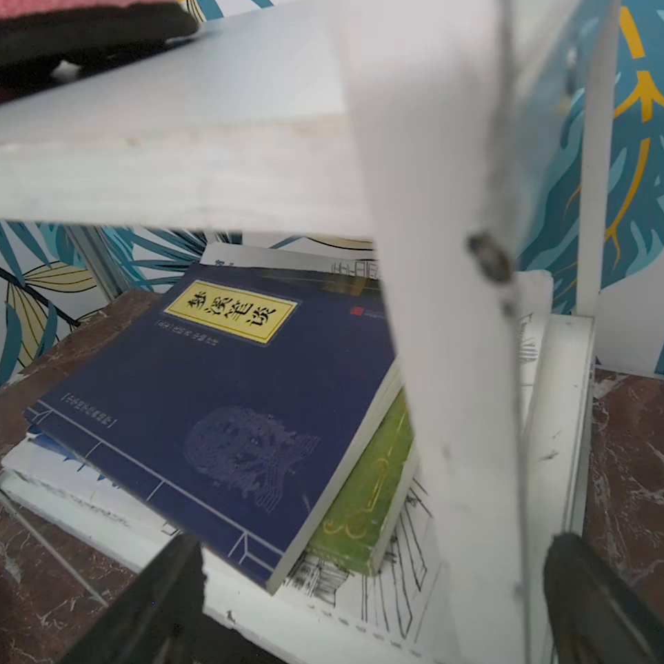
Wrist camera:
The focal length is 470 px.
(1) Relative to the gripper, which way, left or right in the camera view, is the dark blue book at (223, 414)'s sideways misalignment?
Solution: left
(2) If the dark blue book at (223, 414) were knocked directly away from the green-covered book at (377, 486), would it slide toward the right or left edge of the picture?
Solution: left
